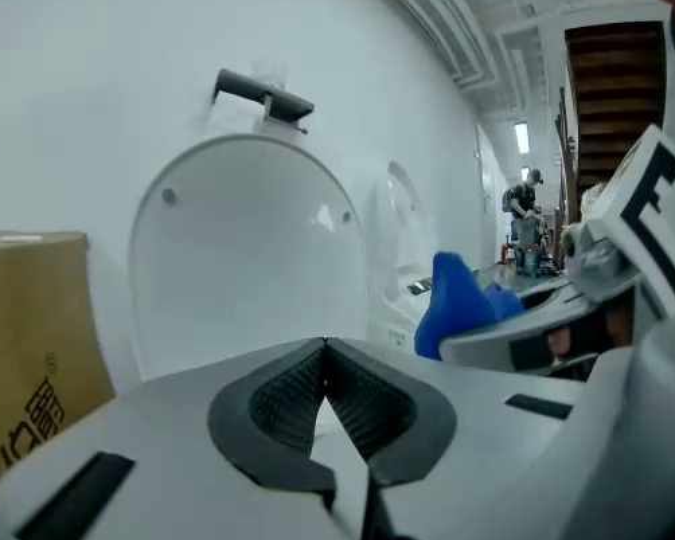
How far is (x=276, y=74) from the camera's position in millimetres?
406

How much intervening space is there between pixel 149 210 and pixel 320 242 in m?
0.25

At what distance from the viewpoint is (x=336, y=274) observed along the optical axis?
36.0cm

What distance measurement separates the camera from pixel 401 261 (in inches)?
32.81

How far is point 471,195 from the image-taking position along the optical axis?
2.01m

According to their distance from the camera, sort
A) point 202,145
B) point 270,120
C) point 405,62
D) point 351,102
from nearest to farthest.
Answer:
point 202,145 → point 270,120 → point 351,102 → point 405,62

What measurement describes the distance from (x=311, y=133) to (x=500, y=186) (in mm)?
4851

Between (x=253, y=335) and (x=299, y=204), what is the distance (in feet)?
0.70

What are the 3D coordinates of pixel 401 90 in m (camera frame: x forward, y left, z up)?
(0.977, -0.438, 1.130)

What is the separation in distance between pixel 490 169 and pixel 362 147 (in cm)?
335.8

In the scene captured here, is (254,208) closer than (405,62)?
Yes

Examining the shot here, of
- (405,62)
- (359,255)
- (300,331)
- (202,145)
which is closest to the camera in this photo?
(202,145)

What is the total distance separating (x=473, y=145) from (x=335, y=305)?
3025mm

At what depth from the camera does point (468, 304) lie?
0.14m

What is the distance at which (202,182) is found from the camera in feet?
0.70

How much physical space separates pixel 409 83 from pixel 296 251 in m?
1.57

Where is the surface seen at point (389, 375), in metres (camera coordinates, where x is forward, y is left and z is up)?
(0.076, -0.020, -0.042)

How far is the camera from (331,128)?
68.7 cm

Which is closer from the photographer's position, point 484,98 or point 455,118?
point 455,118

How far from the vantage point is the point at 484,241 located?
2.63 meters

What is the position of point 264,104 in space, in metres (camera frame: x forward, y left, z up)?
(0.434, 0.203, 0.466)

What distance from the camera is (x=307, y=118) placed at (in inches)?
24.10

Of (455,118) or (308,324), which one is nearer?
(308,324)
